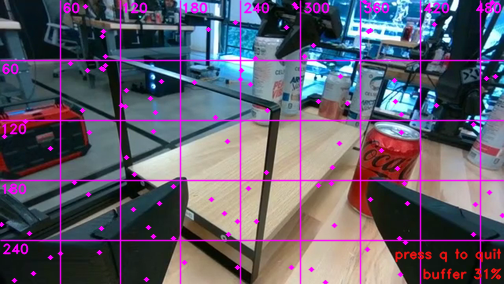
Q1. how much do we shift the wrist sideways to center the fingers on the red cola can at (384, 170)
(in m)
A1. Probably 0.154m to the right.

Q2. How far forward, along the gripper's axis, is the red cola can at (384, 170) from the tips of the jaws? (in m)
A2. It's 0.194m.

